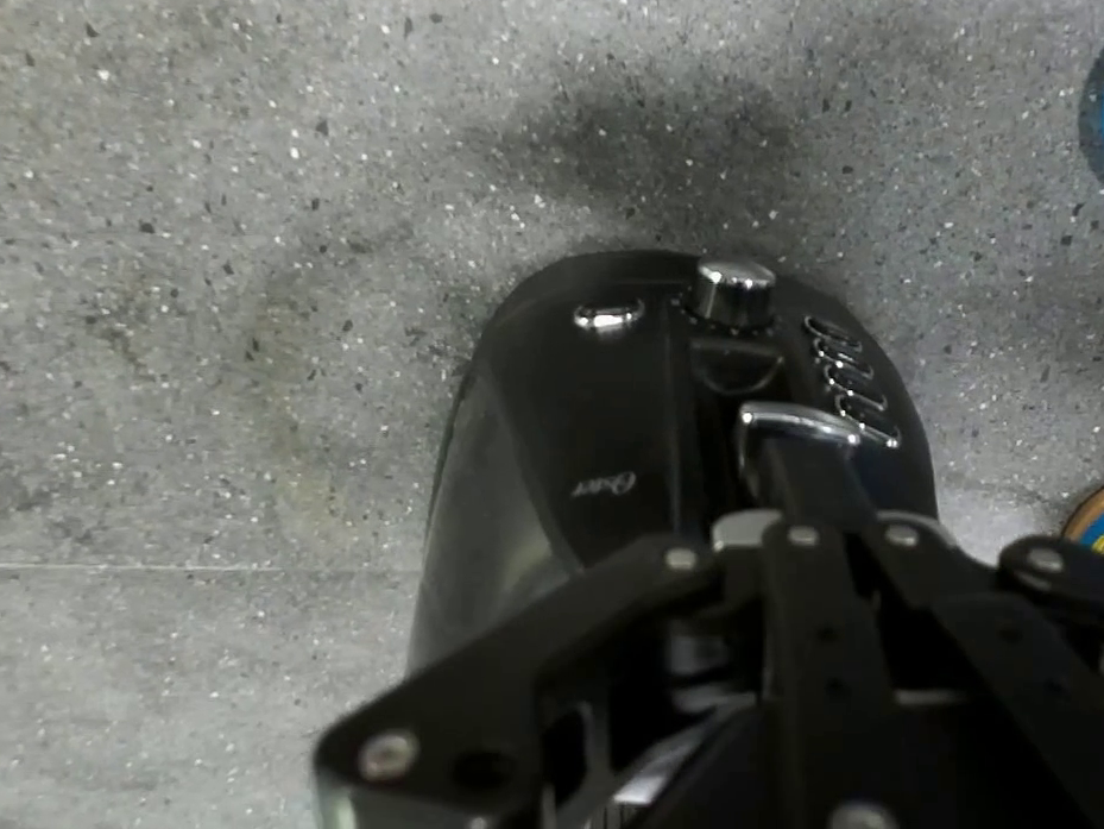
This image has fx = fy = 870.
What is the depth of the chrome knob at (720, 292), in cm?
23.9
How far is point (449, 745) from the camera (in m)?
0.087
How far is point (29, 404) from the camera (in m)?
0.322
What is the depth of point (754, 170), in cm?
29.7
